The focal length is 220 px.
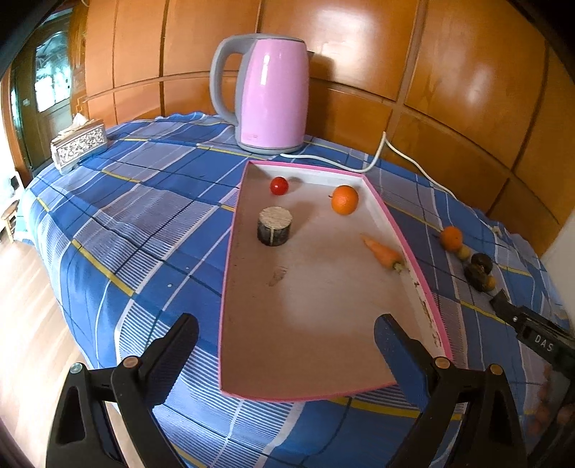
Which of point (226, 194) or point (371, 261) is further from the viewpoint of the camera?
point (226, 194)

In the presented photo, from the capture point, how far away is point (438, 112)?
0.357m

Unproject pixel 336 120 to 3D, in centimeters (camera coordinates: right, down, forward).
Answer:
(13.0, -33.0, 48.1)

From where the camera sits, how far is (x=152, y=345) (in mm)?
73

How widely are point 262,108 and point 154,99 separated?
605mm

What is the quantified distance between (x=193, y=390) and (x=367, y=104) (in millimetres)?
609

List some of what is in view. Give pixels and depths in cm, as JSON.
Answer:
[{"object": "carrot", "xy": [382, 253], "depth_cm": 22.9}, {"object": "pink kettle", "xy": [269, 93], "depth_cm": 31.7}, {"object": "dark cylinder", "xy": [274, 226], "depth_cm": 21.7}, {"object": "cherry tomato", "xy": [278, 185], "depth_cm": 28.7}]

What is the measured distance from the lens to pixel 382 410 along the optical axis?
0.429 feet

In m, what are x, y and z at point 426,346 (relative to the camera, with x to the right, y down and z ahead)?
(0.137, 0.093, 0.168)

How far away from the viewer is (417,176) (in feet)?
1.456

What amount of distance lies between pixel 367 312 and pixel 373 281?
0.040m

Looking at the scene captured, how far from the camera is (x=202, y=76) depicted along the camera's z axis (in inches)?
19.43

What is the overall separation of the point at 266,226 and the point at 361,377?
0.162m

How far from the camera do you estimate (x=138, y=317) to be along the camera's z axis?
0.525ft

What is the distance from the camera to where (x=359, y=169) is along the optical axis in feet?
1.303

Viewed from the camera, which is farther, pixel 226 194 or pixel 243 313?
pixel 226 194

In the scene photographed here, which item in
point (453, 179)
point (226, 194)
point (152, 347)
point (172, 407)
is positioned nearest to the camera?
point (152, 347)

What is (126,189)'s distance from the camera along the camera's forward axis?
290 millimetres
